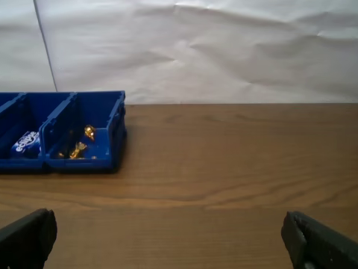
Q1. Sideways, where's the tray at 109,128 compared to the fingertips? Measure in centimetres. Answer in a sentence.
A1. Relative to the jaws, the side-to-side position of the tray at 109,128 is 9.5 cm to the left.

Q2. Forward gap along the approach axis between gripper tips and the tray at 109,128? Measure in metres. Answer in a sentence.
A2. The approach-axis offset between the TCP and the tray at 109,128 is 0.245 m.

